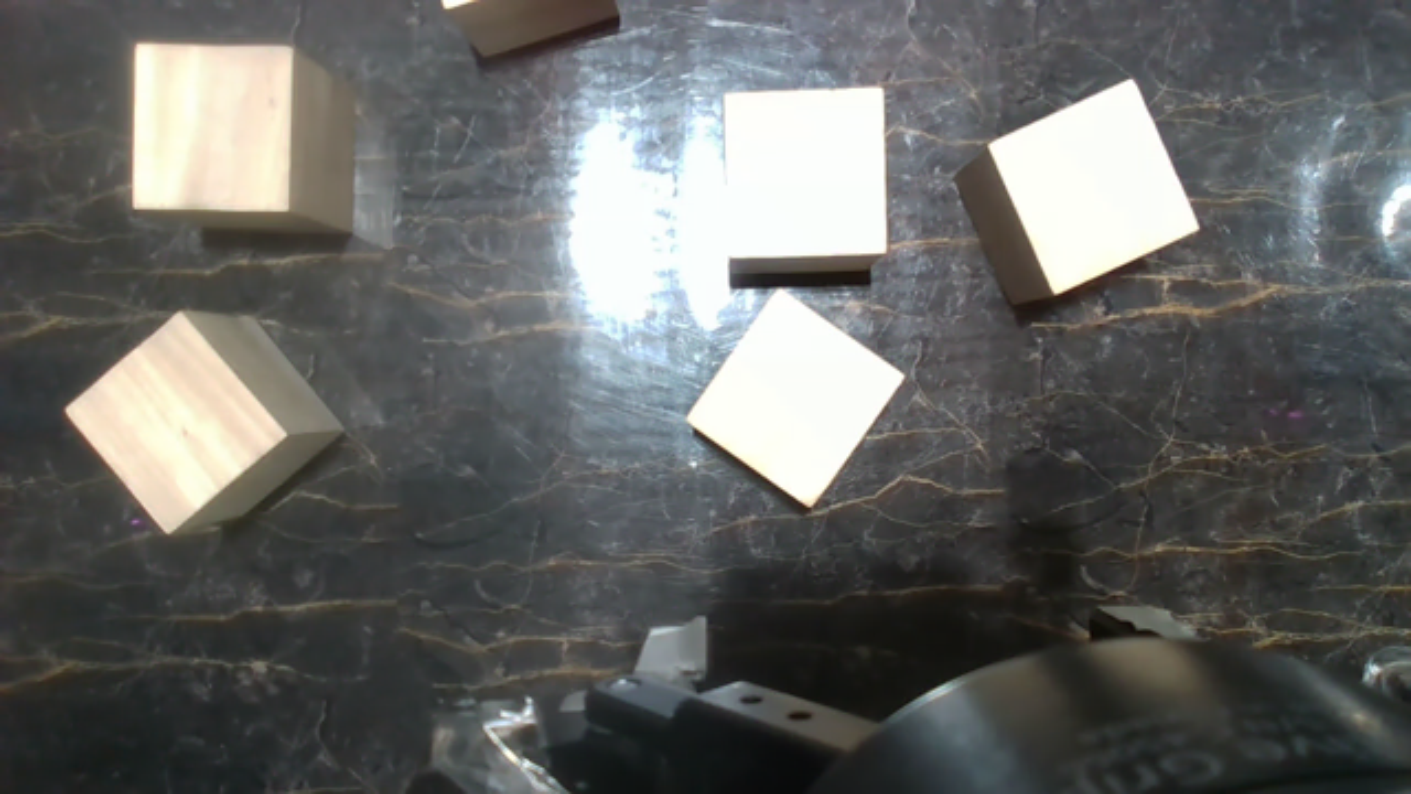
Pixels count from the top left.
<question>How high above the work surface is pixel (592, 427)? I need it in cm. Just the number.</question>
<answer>0.0</answer>
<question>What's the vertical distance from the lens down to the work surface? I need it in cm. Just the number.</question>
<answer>42.5</answer>
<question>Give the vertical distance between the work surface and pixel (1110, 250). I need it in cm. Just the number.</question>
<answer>5.8</answer>
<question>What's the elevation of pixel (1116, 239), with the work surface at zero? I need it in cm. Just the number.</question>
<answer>5.8</answer>
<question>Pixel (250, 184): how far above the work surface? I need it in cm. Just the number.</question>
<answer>5.9</answer>
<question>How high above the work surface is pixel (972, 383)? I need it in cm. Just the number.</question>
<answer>0.0</answer>
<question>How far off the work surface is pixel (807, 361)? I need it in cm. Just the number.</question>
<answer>5.7</answer>
